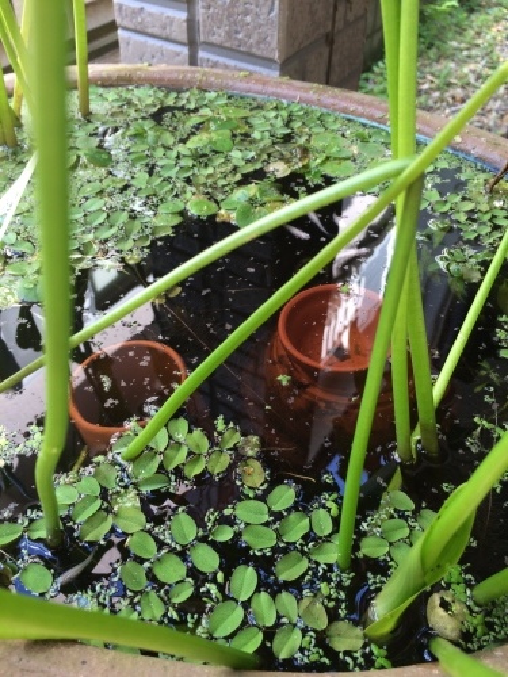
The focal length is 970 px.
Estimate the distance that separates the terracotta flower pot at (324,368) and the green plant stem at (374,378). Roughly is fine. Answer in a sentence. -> The segment joining the terracotta flower pot at (324,368) and the green plant stem at (374,378) has a length of 22 cm.
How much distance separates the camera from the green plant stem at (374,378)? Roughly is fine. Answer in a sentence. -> Along the camera's viewing axis, the green plant stem at (374,378) is 53 cm out.
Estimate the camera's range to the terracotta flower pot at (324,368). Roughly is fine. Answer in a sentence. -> From where the picture was taken, the terracotta flower pot at (324,368) is about 76 cm away.
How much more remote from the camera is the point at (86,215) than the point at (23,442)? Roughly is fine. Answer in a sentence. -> The point at (86,215) is more remote from the camera than the point at (23,442) by 20 cm.
